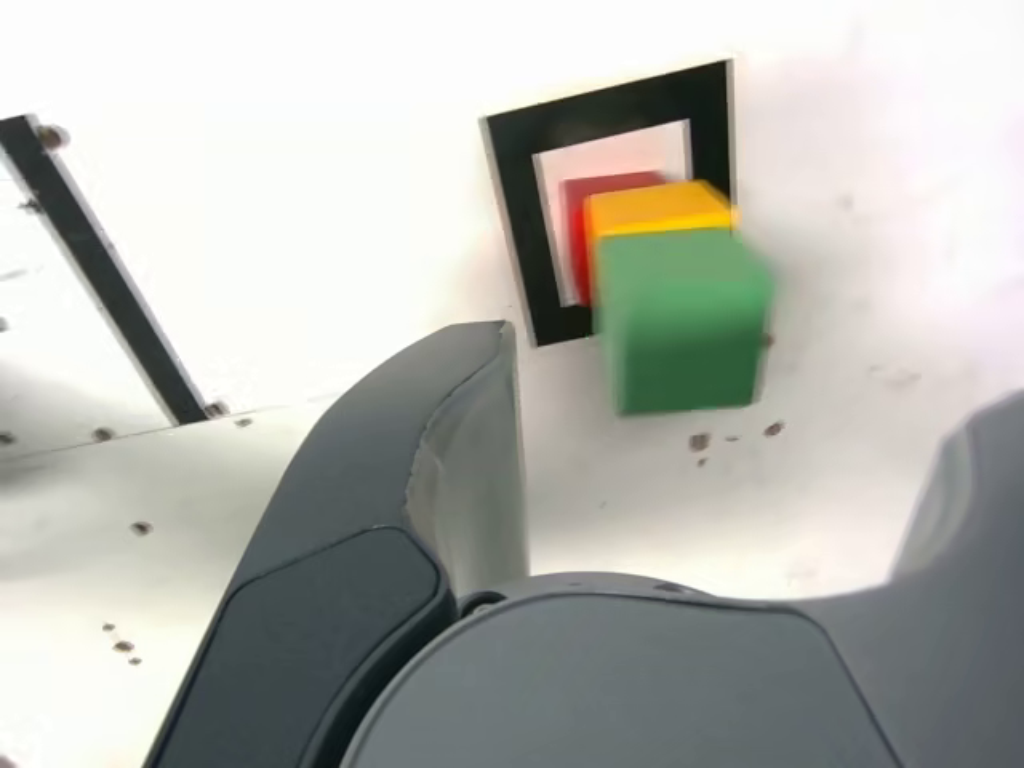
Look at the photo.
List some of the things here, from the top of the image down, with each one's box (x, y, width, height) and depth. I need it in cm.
- red cube: [560, 171, 106, 136], 26.2 cm
- yellow cube: [586, 181, 152, 65], 20.9 cm

